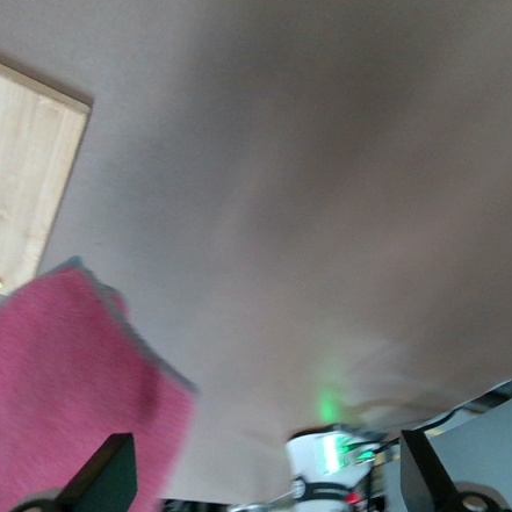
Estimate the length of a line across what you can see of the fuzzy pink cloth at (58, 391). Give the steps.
Real size ≈ 11.0 cm
Endpoints: (50, 487), (71, 262)
Apparent size = √((71 - 50)² + (487 - 262)²) = 226 px
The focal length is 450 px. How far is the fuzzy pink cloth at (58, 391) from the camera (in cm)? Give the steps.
Depth = focal length × real size / apparent size = 450 × 11.0 / 226 = 21.9 cm
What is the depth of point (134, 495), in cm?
15.0
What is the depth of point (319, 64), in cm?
39.8
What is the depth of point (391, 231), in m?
0.56
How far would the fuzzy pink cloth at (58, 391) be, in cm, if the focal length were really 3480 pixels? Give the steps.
Depth = focal length × real size / apparent size = 3480 × 11.0 / 226 = 169.4 cm
